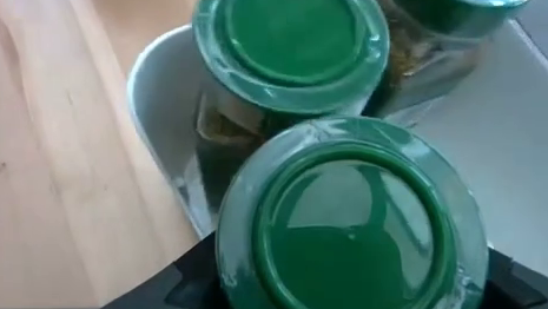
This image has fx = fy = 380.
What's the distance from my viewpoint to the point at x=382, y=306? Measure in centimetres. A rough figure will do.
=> Approx. 6 centimetres.
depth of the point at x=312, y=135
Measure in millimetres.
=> Approx. 71 millimetres.
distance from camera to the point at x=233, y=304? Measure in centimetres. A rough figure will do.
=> Approx. 6 centimetres.
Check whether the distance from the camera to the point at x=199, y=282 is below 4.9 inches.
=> Yes.
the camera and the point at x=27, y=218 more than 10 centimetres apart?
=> Yes.
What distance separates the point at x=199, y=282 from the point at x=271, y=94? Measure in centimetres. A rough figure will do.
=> Approx. 4 centimetres.
